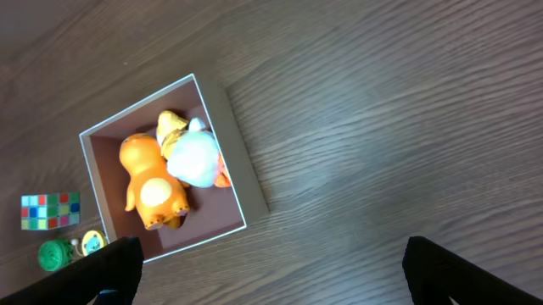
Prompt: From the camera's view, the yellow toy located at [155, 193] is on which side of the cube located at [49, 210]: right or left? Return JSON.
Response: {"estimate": "right"}

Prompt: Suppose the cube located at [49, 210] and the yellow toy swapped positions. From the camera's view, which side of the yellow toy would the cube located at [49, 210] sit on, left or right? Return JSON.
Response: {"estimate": "right"}

